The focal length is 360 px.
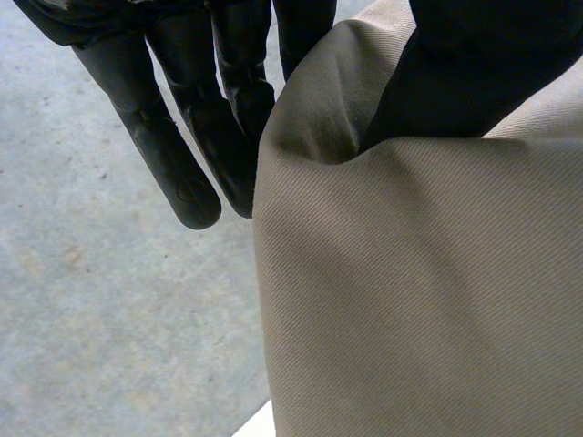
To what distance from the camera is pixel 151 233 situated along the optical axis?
619 mm

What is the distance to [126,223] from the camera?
60.9 cm

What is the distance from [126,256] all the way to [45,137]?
0.236 metres

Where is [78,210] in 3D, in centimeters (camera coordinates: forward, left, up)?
(59.1, 35.5, 1.8)

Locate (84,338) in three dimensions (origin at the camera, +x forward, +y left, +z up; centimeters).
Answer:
(57.5, 33.8, -19.0)

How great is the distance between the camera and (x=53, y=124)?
1.942ft

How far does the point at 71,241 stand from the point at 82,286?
76mm

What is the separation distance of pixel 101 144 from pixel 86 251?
185 millimetres

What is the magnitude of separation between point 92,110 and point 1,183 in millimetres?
183

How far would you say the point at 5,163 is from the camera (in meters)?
0.567

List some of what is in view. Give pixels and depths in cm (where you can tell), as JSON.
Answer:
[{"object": "cloth", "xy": [411, 300]}, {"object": "grey wall", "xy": [91, 300], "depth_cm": 58.3}]

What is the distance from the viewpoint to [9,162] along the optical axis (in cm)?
56.9

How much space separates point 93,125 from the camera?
0.609 metres

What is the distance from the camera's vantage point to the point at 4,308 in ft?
1.802

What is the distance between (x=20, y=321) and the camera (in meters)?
0.554
